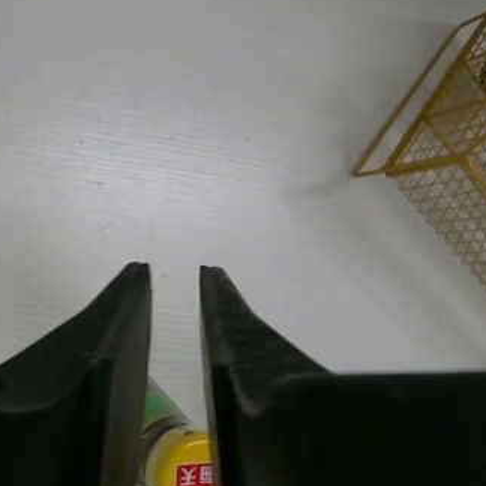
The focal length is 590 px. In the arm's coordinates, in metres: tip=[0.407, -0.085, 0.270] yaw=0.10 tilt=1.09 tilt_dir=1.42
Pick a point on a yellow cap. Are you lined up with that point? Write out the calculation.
Yellow cap: pixel (179, 476)
Spot straight below the gripper: (19, 289)
Error right in the image ~ 0.032 m
Error up in the image ~ -0.071 m
Image right, in the arm's axes = (cos(yaw), sin(yaw)) = (cos(0.10), sin(0.10)) = (0.995, 0.100)
Image up, in the arm's axes = (-sin(yaw), cos(yaw)) = (-0.100, 0.995)
Move = error right * image right + error up * image up = 0.032 * (0.995, 0.100) + (-0.071) * (-0.100, 0.995) = (0.039, -0.067) m
New position = tip + move = (0.407, -0.085) + (0.039, -0.067) = (0.446, -0.152) m
Length of the move = sqrt(0.039**2 + (-0.067)**2) = 0.078 m
Lined up (within 0.02 m)? 0.078 >= 0.02, so no
